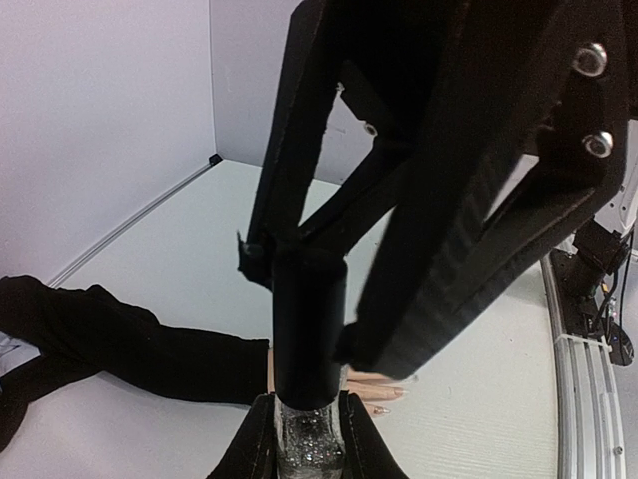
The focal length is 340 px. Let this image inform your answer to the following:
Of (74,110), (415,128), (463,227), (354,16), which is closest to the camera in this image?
(463,227)

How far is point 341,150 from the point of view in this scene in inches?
26.96

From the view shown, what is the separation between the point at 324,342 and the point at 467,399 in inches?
13.77

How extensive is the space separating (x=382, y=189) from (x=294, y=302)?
0.050 m

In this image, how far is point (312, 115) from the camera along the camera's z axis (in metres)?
0.078

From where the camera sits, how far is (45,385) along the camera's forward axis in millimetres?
281

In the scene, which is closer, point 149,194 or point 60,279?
point 60,279

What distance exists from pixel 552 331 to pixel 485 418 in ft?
0.633

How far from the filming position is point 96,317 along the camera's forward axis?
0.308m

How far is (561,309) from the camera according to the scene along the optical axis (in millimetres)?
421

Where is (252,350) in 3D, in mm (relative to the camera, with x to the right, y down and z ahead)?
(-68, 115, 335)

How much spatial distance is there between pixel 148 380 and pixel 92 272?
0.254 m

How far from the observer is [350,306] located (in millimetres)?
437

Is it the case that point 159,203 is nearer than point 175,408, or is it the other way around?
point 175,408

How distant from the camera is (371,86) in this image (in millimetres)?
85

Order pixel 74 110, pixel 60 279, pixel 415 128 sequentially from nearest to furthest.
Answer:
pixel 415 128
pixel 74 110
pixel 60 279

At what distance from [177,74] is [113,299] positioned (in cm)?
48.6

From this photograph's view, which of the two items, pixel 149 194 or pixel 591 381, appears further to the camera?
pixel 149 194

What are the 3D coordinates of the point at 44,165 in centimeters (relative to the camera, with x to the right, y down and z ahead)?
(-41.5, -11.0, 39.1)

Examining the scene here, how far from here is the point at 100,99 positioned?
17.78 inches

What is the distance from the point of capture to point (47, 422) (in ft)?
0.838

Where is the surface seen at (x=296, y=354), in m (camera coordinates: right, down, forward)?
(-0.004, 0.023, 0.067)

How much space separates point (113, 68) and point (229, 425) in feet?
1.845
